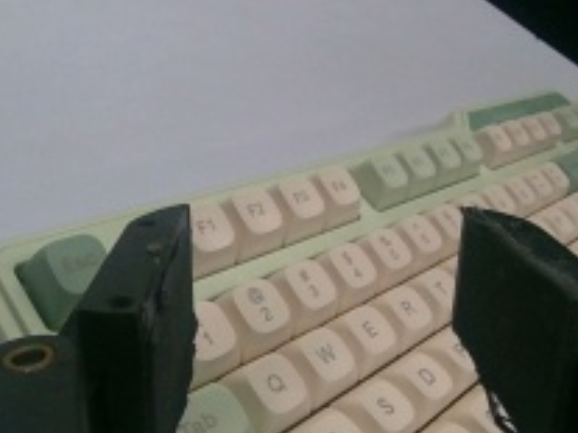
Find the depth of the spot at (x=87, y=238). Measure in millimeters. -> Close to 141 mm.
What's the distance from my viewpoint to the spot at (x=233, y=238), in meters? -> Approximately 0.165 m.
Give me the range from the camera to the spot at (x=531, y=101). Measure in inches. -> It's about 14.0 in away.
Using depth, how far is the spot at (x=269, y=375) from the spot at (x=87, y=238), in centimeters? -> My estimate is 5.4 cm.
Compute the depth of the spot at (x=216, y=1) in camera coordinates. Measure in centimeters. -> Estimated at 37.2 cm.
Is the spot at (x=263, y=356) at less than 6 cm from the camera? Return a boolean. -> False
